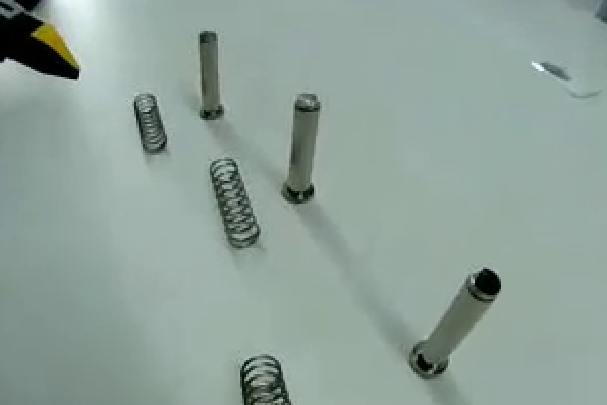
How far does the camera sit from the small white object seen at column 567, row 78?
about 38.9 cm
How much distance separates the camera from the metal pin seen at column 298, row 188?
about 22.0 cm
